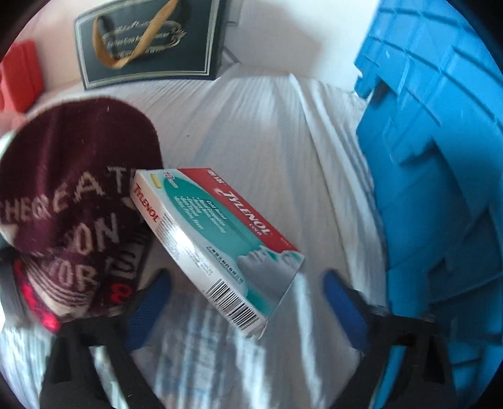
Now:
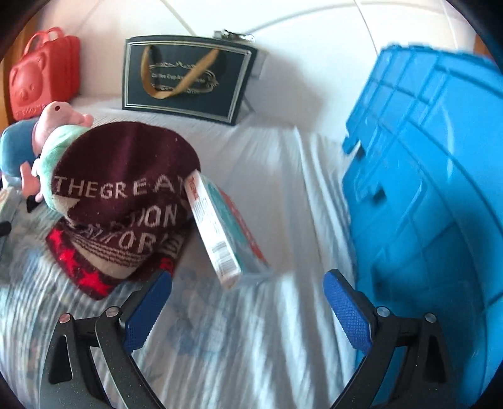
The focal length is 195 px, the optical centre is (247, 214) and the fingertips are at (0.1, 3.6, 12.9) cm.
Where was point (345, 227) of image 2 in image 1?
[369, 194]
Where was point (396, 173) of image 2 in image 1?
[461, 125]
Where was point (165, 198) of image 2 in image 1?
[92, 209]
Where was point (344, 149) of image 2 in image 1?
[357, 93]
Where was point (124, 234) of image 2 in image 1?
[62, 266]
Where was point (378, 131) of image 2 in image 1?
[411, 65]
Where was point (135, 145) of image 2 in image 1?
[57, 137]
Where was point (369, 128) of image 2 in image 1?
[394, 63]
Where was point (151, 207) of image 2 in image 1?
[79, 225]
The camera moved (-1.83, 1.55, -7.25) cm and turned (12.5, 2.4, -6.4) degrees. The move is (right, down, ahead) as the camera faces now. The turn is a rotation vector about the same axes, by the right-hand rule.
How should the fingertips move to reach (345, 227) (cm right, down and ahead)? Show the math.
Same point in image 1: (369, 194)
Lens distortion: too large to triangulate
Depth by eye ≈ 26.9 cm
Right of the camera ≈ 14.9 cm
Down from the camera ≈ 1.9 cm
Offset = (right, down, depth) − fingertips = (14.9, 1.9, 26.9) − (0.1, 3.6, 12.9) = (14.8, -1.7, 14.0) cm
Between the fingers? no
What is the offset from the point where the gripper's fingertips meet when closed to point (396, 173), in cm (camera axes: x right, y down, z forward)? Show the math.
Same point in image 1: (461, 125)
Lens distortion: too large to triangulate
Depth by eye ≈ 13.7 cm
Right of the camera ≈ 13.8 cm
Down from the camera ≈ -3.8 cm
Offset = (right, down, depth) − fingertips = (13.8, -3.8, 13.7) − (0.1, 3.6, 12.9) = (13.7, -7.4, 0.8) cm
Between the fingers? no
